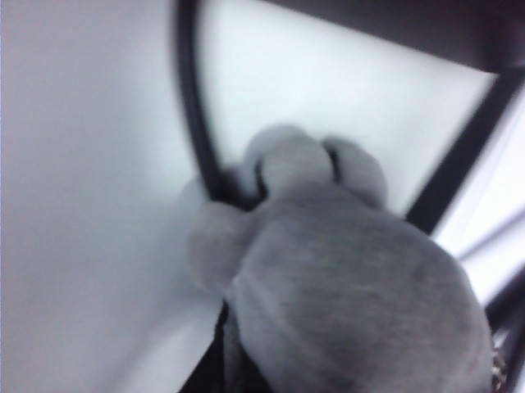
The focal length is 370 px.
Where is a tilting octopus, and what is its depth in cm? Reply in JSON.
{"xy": [344, 286], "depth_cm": 7.1}
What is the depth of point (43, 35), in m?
0.093
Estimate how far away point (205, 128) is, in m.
0.106
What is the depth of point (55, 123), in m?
0.098
